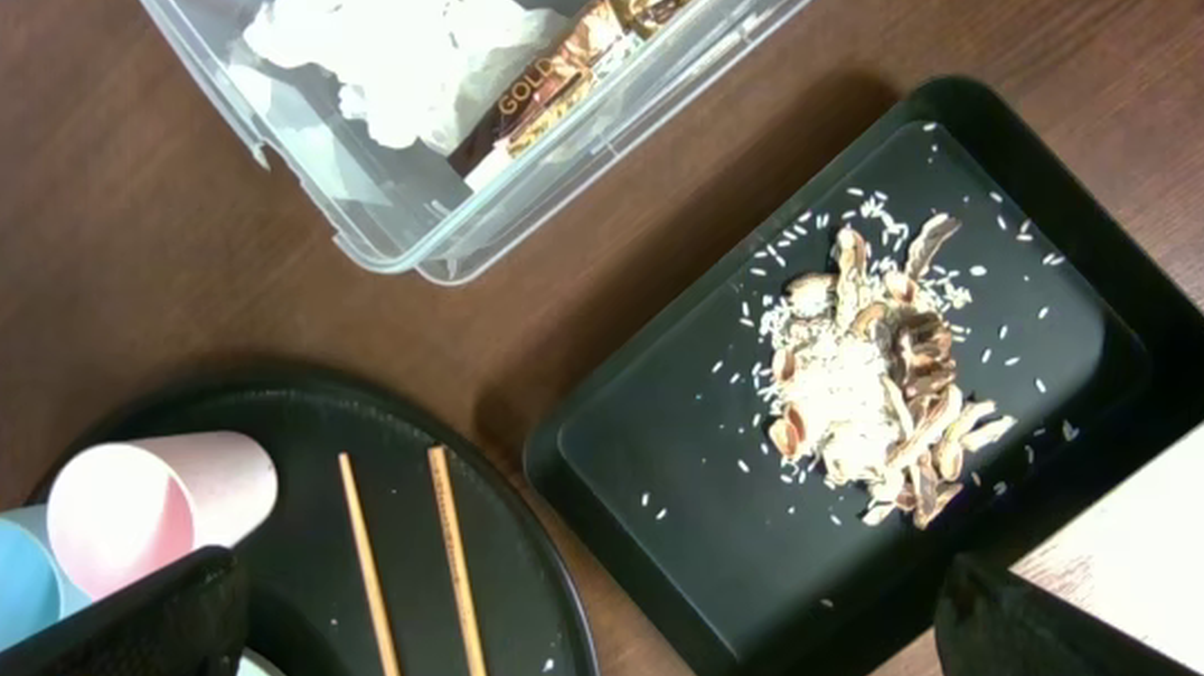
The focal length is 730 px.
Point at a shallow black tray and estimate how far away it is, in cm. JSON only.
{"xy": [784, 592], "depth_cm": 36.8}
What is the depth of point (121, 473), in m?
0.335
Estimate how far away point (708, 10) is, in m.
0.288
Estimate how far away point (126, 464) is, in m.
0.334
